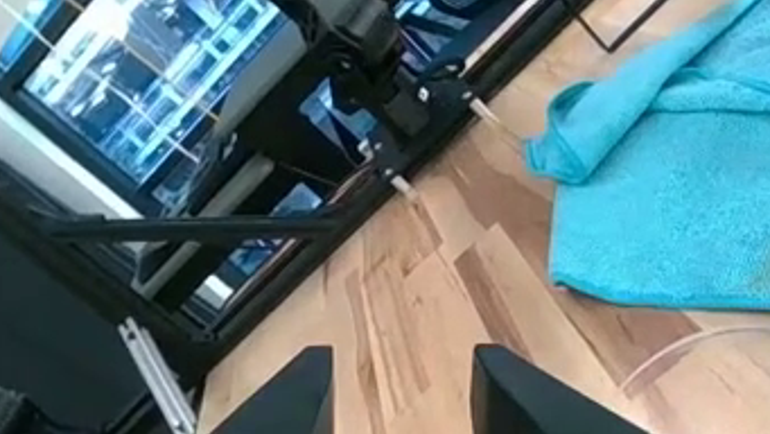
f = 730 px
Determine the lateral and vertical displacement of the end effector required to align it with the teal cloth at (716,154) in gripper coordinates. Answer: Right 19.3 cm / down 3.4 cm
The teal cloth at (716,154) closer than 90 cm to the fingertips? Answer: Yes
